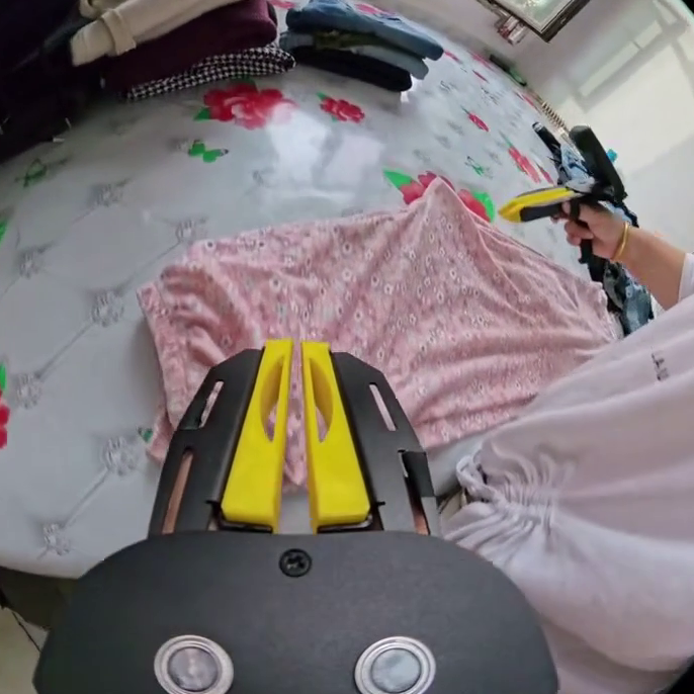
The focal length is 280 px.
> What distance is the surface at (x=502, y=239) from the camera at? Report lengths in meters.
Approximately 0.44 meters
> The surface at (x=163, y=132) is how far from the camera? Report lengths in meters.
Approximately 0.25 meters
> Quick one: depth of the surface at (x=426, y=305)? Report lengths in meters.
Approximately 0.33 meters
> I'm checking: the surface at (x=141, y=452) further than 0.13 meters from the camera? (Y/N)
Y
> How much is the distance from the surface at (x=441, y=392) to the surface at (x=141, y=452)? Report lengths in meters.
Approximately 0.30 meters
